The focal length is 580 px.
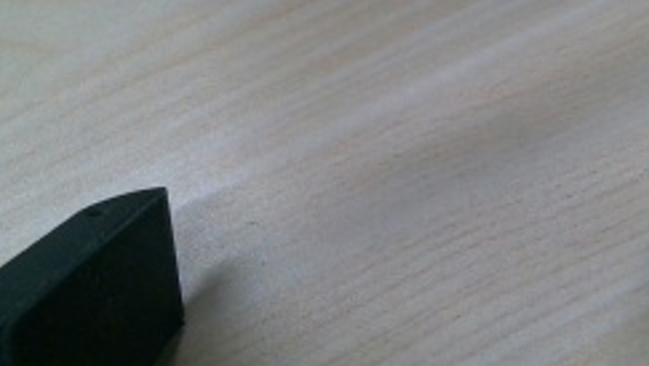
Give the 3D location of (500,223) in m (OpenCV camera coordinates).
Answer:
(0.045, 0.010, 0.143)

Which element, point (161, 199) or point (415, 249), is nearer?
point (161, 199)

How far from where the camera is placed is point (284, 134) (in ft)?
0.535

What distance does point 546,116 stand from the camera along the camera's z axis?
0.510ft

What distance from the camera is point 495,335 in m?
0.131

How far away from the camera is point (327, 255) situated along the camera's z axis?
146 millimetres

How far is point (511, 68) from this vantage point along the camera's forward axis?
0.164 metres

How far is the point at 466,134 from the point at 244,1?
0.083 meters

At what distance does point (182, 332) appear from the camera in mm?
141

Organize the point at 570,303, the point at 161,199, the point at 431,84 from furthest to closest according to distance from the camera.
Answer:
1. the point at 431,84
2. the point at 570,303
3. the point at 161,199

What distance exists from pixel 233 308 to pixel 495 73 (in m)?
0.096

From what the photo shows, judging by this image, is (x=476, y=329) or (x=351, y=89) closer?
(x=476, y=329)

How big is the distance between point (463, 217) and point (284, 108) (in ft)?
0.195

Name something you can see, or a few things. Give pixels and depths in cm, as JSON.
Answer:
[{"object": "pale wooden desk", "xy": [479, 89], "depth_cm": 16.2}]

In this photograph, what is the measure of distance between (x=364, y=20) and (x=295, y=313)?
0.300 ft

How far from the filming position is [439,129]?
15.8 centimetres

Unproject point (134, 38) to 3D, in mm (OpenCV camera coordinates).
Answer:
(-57, -44, 185)

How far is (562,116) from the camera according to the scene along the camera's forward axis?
0.508 feet
